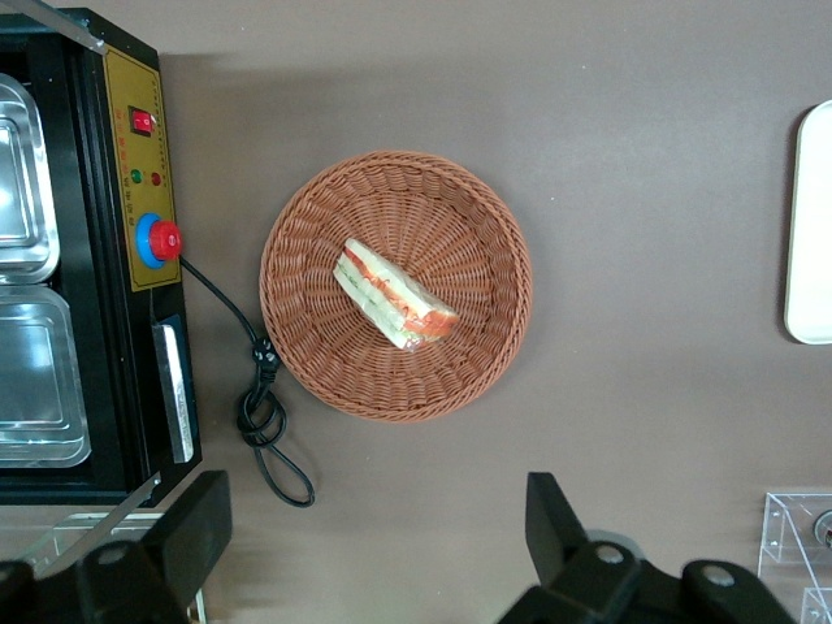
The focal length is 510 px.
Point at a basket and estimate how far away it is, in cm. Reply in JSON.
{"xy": [414, 207], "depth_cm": 55.9}
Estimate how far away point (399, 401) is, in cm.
57.8
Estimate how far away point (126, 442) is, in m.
0.51
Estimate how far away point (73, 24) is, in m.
0.41
